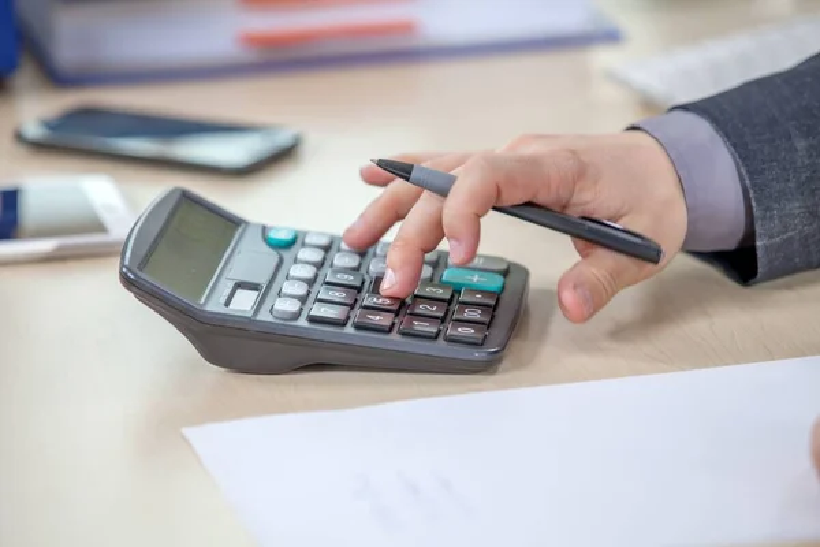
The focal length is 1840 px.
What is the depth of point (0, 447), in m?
0.720
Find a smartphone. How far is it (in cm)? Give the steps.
Pixel: (161, 140)
Endpoints: (19, 129), (295, 148)
Size in the image = sqrt((295 - 19)**2 + (148 - 129)**2) = 277 px
Real size ~ 15.1 cm
Distance = focal length * real size / size in the image = 1840 * 15.1 / 277 = 100.3 cm
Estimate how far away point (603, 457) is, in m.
0.696
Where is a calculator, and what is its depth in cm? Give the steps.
Pixel: (312, 294)
Endpoints: (119, 265), (513, 331)
Size in the image = sqrt((513 - 119)**2 + (331 - 265)**2) = 399 px
Real size ~ 16.6 cm
Distance = focal length * real size / size in the image = 1840 * 16.6 / 399 = 76.6 cm
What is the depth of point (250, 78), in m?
1.135
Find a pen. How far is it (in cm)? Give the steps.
Pixel: (537, 215)
Endpoints: (371, 160), (660, 253)
Size in the image = sqrt((660 - 371)**2 + (253 - 160)**2) = 304 px
Real size ~ 13.1 cm
Distance = focal length * real size / size in the image = 1840 * 13.1 / 304 = 79.3 cm
